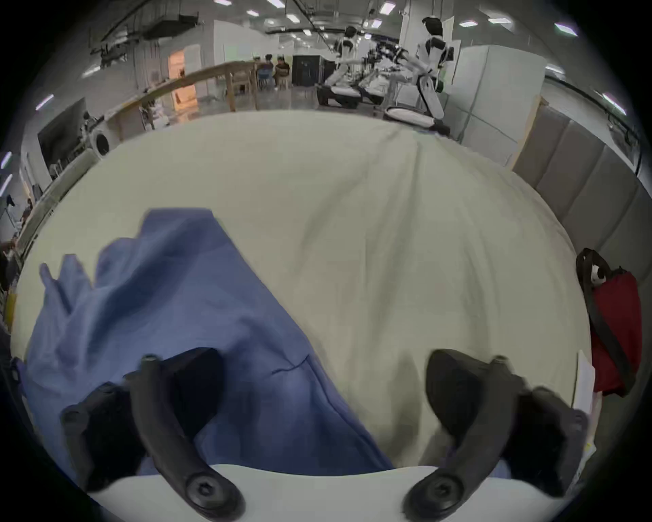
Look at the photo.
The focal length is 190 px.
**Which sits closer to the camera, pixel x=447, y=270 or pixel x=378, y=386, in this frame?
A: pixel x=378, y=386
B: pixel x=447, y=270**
A: pixel x=378, y=386

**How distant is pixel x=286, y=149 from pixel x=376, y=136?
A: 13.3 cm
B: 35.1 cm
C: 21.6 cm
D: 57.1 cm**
C: 21.6 cm

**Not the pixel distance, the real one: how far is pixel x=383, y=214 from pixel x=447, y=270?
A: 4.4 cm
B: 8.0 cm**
B: 8.0 cm

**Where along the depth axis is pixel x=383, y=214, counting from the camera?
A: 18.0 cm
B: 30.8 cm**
A: 18.0 cm

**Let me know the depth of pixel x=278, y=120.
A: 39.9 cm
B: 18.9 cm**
A: 39.9 cm

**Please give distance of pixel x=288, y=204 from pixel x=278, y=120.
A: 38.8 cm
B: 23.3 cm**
A: 38.8 cm

